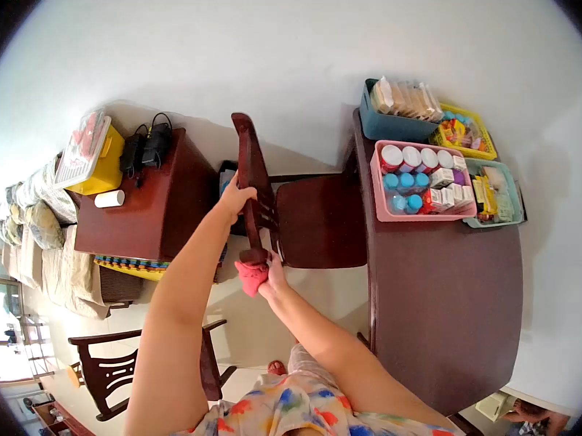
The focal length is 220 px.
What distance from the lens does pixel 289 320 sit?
43.6 centimetres

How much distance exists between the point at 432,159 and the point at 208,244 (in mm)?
659

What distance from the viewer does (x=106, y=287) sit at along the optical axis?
3.038ft

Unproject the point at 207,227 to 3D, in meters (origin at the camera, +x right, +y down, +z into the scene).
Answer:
(-0.157, 0.017, 0.401)

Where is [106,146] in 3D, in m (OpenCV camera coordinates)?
(-0.736, -0.290, 0.626)

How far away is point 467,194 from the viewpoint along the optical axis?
53.4 cm

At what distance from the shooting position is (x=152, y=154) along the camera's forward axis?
73.3 cm

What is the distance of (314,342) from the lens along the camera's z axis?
0.385 meters

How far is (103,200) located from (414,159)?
1.211m

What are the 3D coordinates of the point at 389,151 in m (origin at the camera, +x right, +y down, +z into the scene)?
(0.282, -0.194, 0.579)

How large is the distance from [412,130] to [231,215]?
669 millimetres

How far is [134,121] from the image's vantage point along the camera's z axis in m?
0.732

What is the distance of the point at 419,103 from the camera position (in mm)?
557

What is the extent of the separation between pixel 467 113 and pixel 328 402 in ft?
3.512

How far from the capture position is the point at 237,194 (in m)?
0.481

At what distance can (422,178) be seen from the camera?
0.605 m

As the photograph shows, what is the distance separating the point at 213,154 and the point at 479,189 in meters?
1.172
